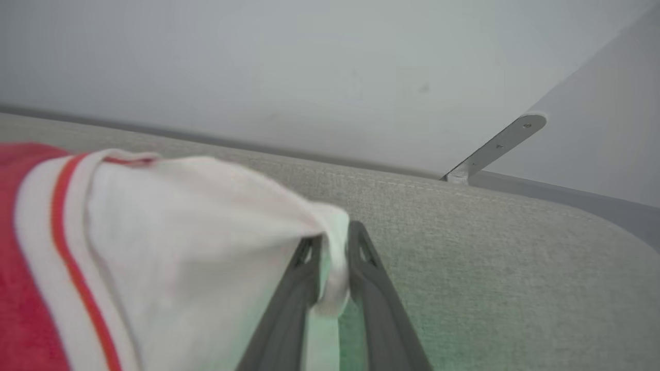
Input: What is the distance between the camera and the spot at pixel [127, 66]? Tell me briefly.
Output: I'd say 20.8 centimeters.
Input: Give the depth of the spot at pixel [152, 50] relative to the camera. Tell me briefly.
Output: It's 19.3 centimeters away.
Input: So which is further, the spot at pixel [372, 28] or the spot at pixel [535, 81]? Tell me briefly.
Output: the spot at pixel [535, 81]
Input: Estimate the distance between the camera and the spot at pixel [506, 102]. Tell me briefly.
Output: 23.0 centimeters from the camera.
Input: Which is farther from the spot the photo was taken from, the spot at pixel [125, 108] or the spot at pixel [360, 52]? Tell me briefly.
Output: Farther: the spot at pixel [125, 108]
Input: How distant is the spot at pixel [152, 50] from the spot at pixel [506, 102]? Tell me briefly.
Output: About 30.5 centimeters apart.
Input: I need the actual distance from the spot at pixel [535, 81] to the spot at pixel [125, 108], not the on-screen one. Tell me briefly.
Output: The distance is about 38.6 centimeters.
